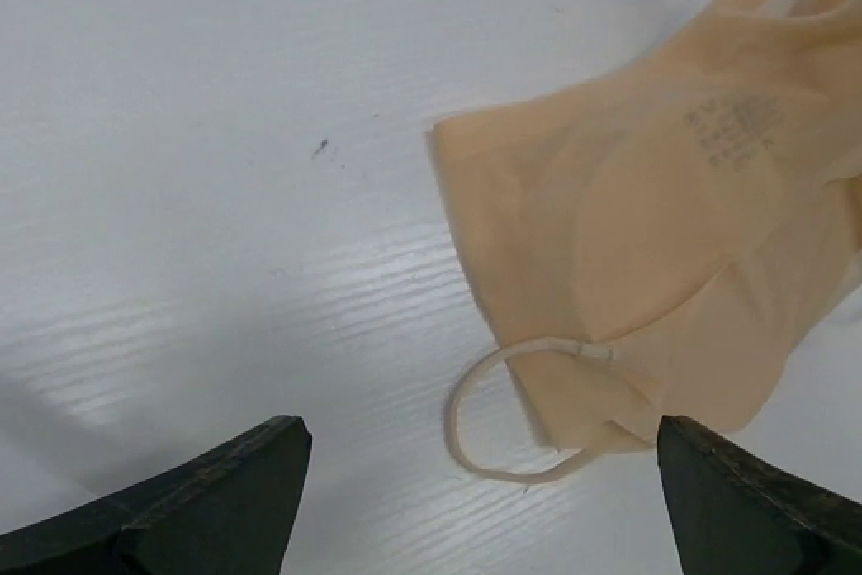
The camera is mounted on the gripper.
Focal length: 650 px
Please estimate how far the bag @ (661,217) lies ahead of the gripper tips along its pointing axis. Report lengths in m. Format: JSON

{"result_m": 0.130}

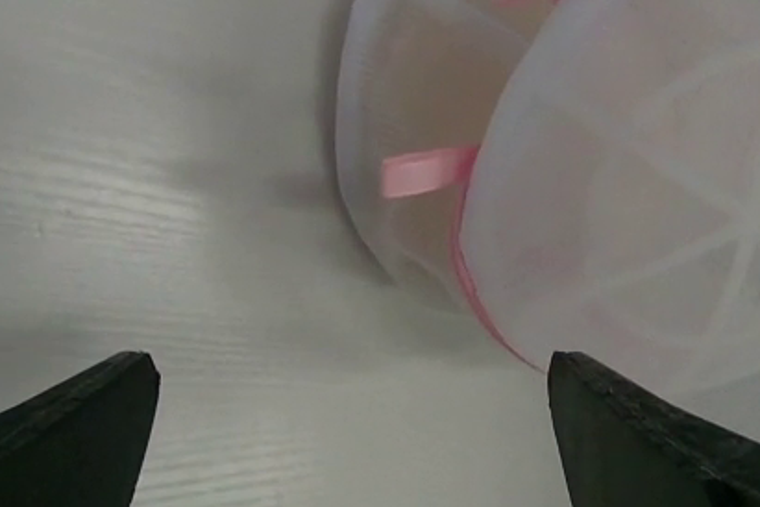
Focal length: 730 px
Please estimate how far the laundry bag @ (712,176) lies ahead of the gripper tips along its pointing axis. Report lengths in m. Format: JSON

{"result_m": 0.058}

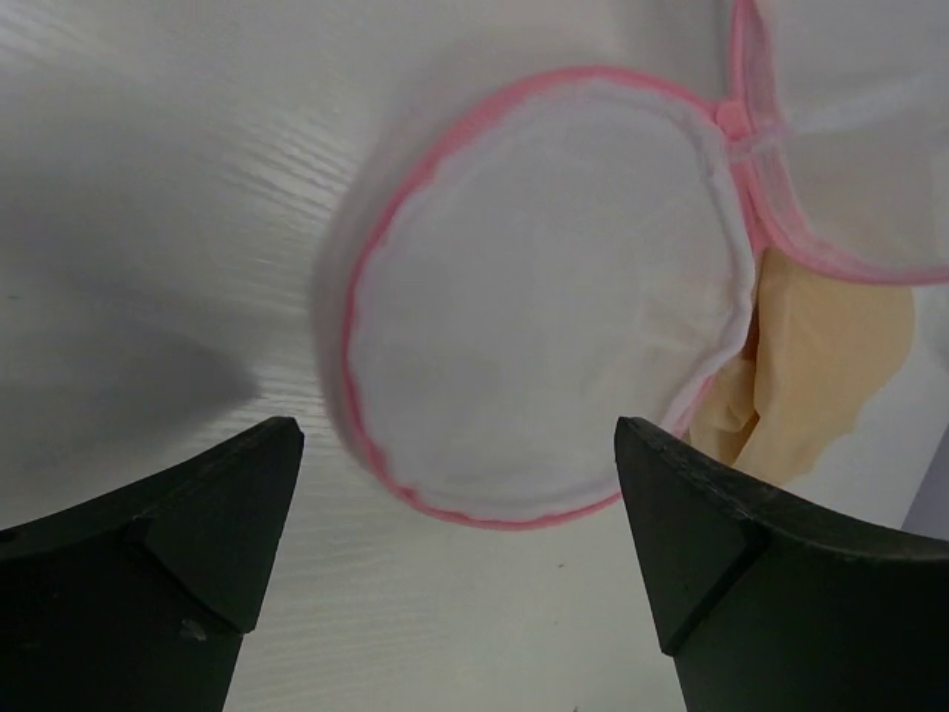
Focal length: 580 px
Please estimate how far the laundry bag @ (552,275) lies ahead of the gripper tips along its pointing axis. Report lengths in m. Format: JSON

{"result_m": 0.068}

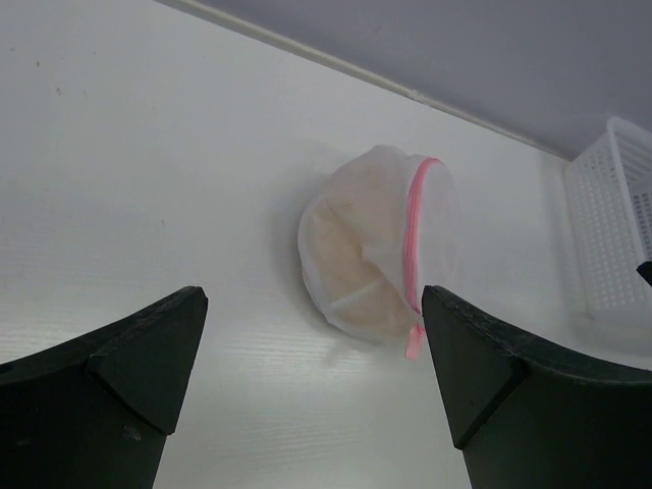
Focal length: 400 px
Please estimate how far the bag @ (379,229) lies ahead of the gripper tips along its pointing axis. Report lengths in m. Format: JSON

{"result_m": 0.137}

